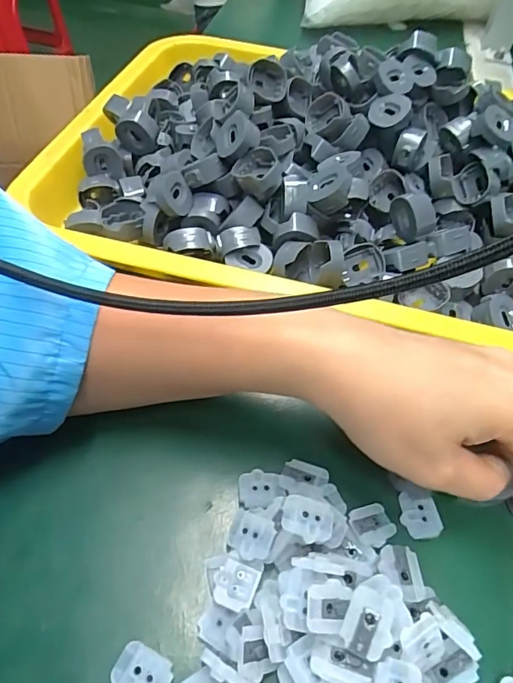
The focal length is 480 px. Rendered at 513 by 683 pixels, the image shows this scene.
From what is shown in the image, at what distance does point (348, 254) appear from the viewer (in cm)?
27.9

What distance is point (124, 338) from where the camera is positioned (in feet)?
0.654

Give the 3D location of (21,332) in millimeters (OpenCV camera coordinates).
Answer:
(-95, -4, 194)

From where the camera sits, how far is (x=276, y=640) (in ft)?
0.568

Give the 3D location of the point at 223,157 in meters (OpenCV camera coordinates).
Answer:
(-0.020, -0.111, 0.290)

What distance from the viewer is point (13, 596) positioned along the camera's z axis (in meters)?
0.192

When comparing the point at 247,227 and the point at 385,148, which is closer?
the point at 247,227

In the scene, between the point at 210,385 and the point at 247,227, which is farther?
the point at 247,227

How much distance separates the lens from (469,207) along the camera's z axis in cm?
31.6

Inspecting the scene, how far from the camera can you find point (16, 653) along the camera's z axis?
0.181 meters

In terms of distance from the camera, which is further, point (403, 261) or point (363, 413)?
point (403, 261)

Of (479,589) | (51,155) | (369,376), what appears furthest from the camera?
(51,155)

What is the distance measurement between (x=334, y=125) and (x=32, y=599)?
0.306 meters

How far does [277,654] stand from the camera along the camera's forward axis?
17.2 centimetres

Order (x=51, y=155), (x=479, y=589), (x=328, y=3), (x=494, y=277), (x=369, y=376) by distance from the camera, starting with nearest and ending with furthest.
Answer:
(x=369, y=376), (x=479, y=589), (x=494, y=277), (x=51, y=155), (x=328, y=3)

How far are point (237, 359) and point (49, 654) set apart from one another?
0.434ft

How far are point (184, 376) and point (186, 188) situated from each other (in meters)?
0.144

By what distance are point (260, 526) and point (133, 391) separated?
8.0 cm

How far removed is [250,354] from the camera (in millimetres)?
192

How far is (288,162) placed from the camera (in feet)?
0.982

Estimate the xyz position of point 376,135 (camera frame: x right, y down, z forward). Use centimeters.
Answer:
(8.1, -13.9, 32.2)

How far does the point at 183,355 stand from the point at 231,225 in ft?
0.361

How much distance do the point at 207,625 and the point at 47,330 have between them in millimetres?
133
